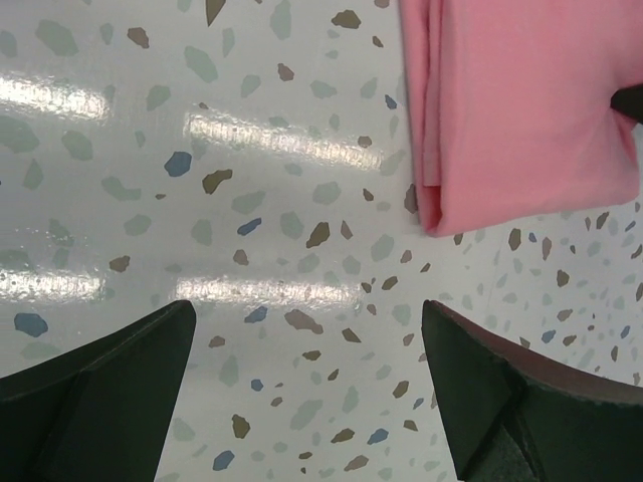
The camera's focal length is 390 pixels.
1. Quick check: how far is the point at [40, 51] from the point at [253, 371]?
Options: 20.9 cm | 2.1 cm | 9.8 cm | 4.6 cm
20.9 cm
2. Based on this photo, what's the distance between the point at [420, 171] and the point at [471, 275]?
Options: 6.3 cm | 10.2 cm
10.2 cm
3. What's the camera's distance to the point at [253, 371]?
Options: 12.3 cm | 17.8 cm | 25.8 cm
25.8 cm
4. Give the depth of the point at [500, 115] relative to the camera.
Options: 27.9 cm | 43.6 cm
27.9 cm
5. In this image, which is closer: the point at [471, 275] or the point at [40, 51]?
Options: the point at [471, 275] | the point at [40, 51]
the point at [40, 51]
6. The point at [555, 206]: more than 40 cm from the lens or not?
Options: No | Yes
No
7. From the point at [500, 115], how far is the point at [441, 300]?
Options: 28.7 cm | 7.2 cm | 14.4 cm | 57.5 cm
14.4 cm
